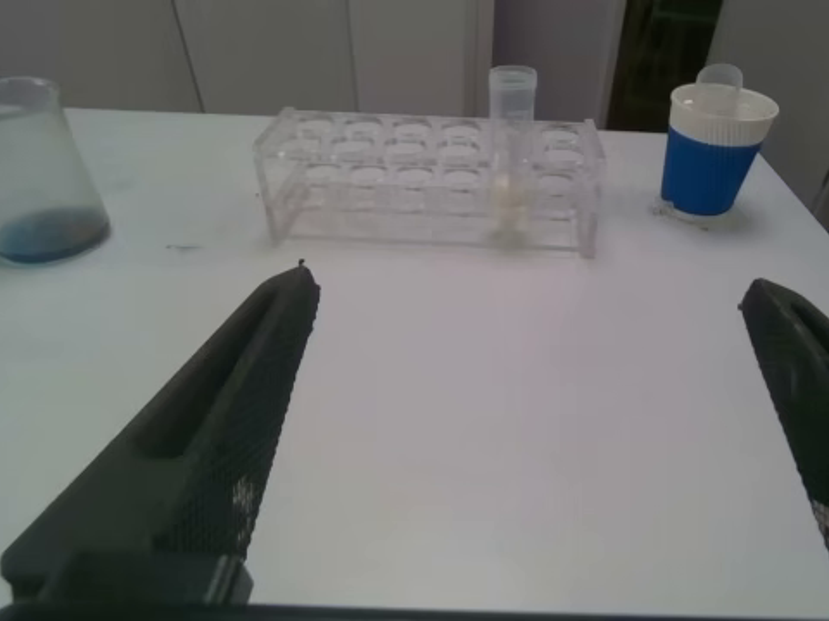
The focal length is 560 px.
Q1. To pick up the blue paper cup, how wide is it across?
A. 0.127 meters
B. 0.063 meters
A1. B.

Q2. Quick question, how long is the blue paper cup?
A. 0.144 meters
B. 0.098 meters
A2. B.

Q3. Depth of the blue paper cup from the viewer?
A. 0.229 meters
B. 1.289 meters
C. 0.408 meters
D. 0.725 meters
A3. C.

